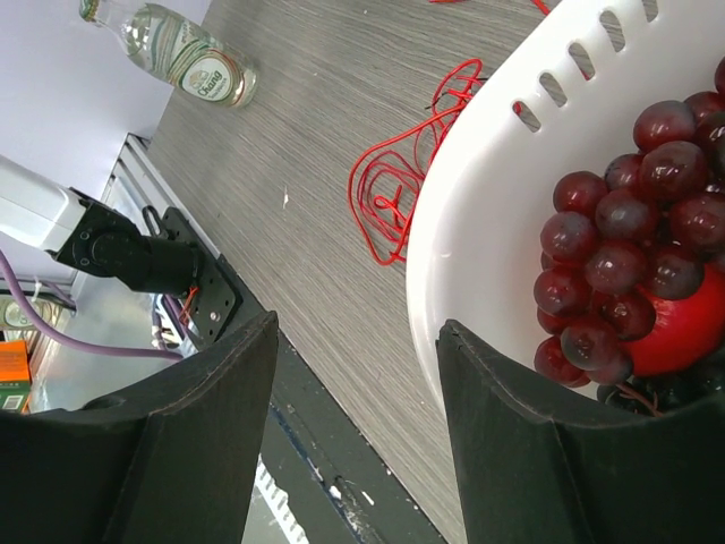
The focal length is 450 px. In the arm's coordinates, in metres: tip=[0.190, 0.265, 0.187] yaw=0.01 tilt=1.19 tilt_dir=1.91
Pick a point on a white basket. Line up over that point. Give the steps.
White basket: at (484, 203)
Going straight down, the gripper lands at: (527, 342)
Offset right in the picture: about 0.032 m (as if seen from straight overhead; perspective puts the point's pixel left of the landing spot)
Offset up in the picture: about 0.047 m
Picture right, in the arm's axes = (cos(yaw), sin(yaw)) = (cos(0.01), sin(0.01)) = (1.000, 0.010)
Picture up, in the arm's axes = (-sin(yaw), cos(yaw)) = (-0.010, 1.000)
Move = offset right * picture right + offset up * picture up = 0.032 * (1.000, 0.010) + 0.047 * (-0.010, 1.000) = (0.032, 0.047) m
Goal = tip + move = (0.190, 0.265) + (0.032, 0.047) = (0.222, 0.312) m
Length of the move = sqrt(0.032^2 + 0.047^2) = 0.057 m
Lined up already (within 0.02 m)? 0.057 >= 0.02, so no
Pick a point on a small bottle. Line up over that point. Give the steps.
Small bottle: at (164, 44)
Going straight down, the gripper lands at: (527, 342)
Offset right in the picture: about -0.282 m
Offset up in the picture: about 0.279 m
Picture right, in the arm's axes = (cos(yaw), sin(yaw)) = (cos(0.01), sin(0.01)) = (1.000, 0.010)
Picture up, in the arm's axes = (-sin(yaw), cos(yaw)) = (-0.010, 1.000)
Move = offset right * picture right + offset up * picture up = -0.282 * (1.000, 0.010) + 0.279 * (-0.010, 1.000) = (-0.285, 0.276) m
Goal = tip + move = (0.190, 0.265) + (-0.285, 0.276) = (-0.095, 0.541) m
Length of the move = sqrt((-0.285)^2 + 0.276^2) = 0.397 m
Lined up already (within 0.02 m)? 0.397 >= 0.02, so no
